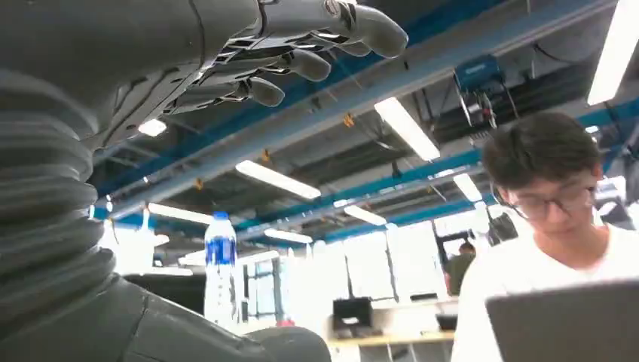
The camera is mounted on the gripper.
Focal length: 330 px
Query: Where in the image can you see the bottle?
Result: (220, 272)
